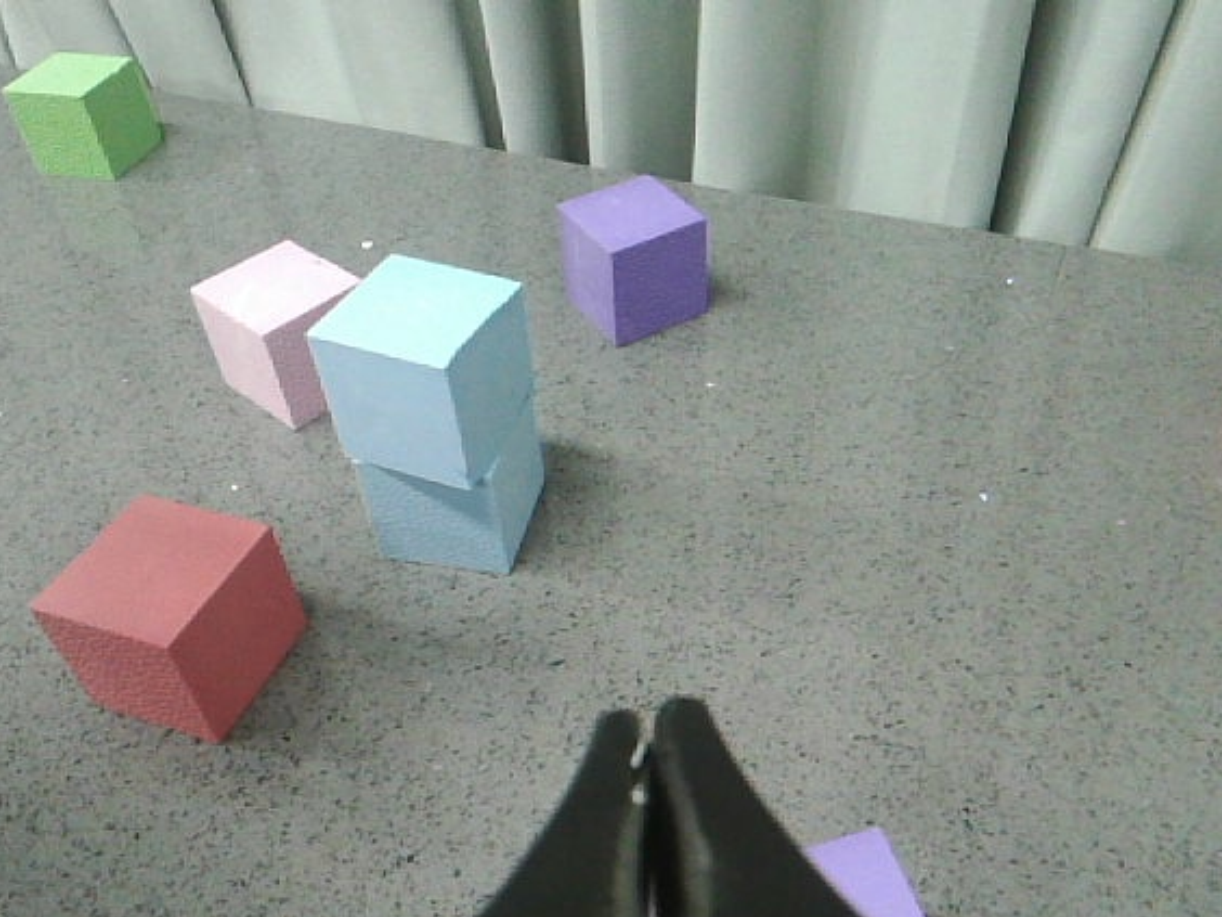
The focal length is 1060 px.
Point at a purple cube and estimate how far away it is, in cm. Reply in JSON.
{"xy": [633, 237], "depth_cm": 55.2}
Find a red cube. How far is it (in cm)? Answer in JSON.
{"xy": [176, 616], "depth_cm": 37.8}
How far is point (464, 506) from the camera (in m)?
0.440
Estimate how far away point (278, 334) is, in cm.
50.6
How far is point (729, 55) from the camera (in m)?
0.654
